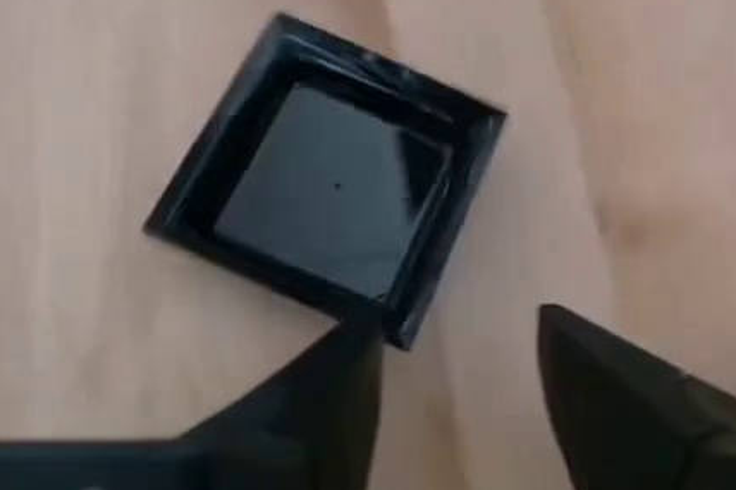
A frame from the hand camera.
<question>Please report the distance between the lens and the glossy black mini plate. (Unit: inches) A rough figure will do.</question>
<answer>Around 5 inches.</answer>
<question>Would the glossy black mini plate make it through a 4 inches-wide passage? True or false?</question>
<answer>True.</answer>
